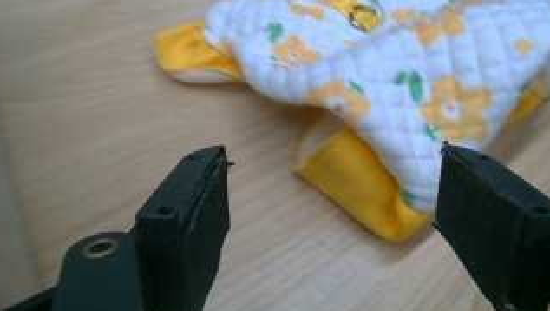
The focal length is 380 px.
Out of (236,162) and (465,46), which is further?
(236,162)

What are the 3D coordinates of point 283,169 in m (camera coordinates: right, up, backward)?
(0.005, -0.007, -0.192)

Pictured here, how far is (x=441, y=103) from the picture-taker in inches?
6.11

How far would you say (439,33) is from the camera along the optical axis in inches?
6.44

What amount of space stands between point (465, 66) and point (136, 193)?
6.32 inches

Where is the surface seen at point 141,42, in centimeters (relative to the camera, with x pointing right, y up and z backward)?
(-8.8, 7.4, -25.0)

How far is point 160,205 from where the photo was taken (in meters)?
0.07

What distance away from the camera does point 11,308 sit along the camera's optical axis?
6.4 cm

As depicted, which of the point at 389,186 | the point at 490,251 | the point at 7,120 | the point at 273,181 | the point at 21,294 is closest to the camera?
the point at 490,251

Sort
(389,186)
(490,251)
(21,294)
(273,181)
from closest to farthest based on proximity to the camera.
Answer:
(490,251) < (21,294) < (389,186) < (273,181)

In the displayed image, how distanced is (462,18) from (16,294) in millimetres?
207

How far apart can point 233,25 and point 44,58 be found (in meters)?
0.12

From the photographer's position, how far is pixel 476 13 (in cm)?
16.7

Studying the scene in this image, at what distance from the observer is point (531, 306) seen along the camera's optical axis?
0.229 ft

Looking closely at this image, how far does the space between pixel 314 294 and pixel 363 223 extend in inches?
1.51

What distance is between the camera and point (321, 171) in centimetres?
17.1

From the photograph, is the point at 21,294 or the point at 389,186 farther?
the point at 389,186

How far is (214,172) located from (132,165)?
0.12m

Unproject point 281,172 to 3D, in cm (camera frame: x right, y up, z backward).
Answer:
(0.4, -0.9, -19.1)

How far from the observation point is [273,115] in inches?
8.41

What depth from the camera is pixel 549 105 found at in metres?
0.22

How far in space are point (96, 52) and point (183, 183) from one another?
20.0 centimetres
